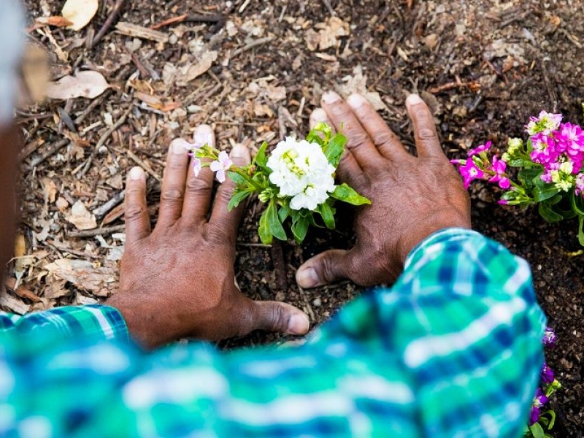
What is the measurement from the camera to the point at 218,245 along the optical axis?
8.28ft

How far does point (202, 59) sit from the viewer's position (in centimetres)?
279

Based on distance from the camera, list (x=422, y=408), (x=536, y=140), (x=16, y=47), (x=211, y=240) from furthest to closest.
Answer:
(x=211, y=240)
(x=536, y=140)
(x=422, y=408)
(x=16, y=47)

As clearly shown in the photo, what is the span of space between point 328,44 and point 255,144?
0.59m

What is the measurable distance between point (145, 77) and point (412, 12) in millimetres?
1297

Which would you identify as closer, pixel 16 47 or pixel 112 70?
pixel 16 47

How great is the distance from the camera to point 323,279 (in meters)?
2.62

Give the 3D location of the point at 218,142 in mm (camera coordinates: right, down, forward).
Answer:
(-341, -354, 2733)

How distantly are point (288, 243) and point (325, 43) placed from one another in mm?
960

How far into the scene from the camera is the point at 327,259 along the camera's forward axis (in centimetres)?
259

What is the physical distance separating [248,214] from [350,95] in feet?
2.40

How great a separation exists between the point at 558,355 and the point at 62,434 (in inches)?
92.7

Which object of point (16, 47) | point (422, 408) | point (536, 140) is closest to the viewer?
point (16, 47)

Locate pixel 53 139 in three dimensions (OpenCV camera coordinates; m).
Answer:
(-1.12, -0.38, 2.74)

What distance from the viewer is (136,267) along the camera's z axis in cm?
252

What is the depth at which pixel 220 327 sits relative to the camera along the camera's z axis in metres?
2.40

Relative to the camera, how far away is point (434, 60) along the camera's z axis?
9.14 feet

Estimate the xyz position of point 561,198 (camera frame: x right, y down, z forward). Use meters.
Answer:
(1.05, -0.08, 2.38)

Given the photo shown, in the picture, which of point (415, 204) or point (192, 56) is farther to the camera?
point (192, 56)

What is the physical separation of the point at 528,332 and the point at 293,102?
5.57 feet

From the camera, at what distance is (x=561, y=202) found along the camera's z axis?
2558 mm

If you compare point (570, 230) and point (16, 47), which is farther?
point (570, 230)

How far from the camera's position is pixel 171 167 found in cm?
267
